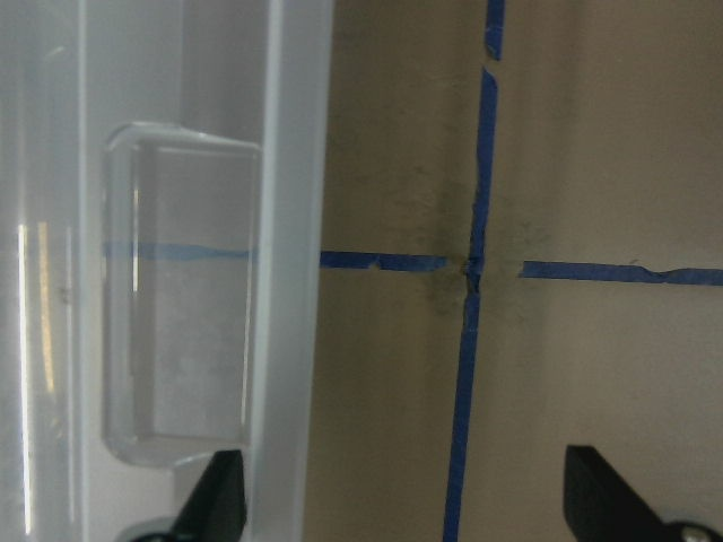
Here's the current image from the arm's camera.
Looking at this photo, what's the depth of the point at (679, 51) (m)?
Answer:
0.298
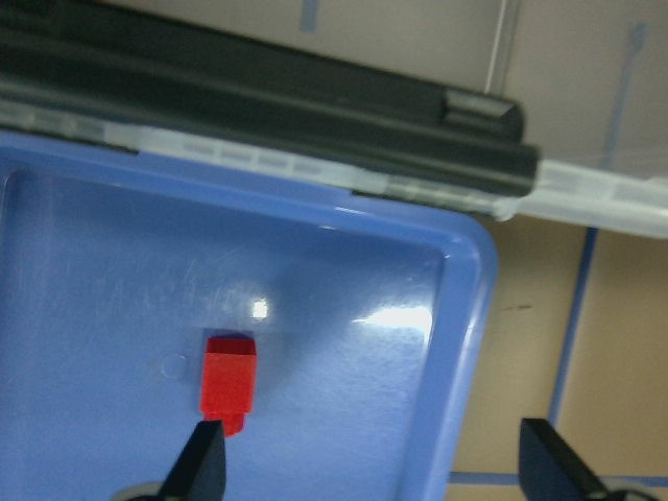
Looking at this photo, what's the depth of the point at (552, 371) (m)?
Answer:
0.375
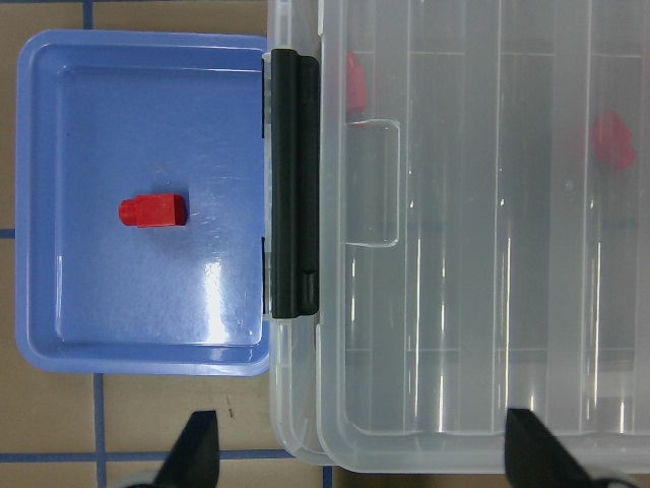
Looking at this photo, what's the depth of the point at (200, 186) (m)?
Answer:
0.483
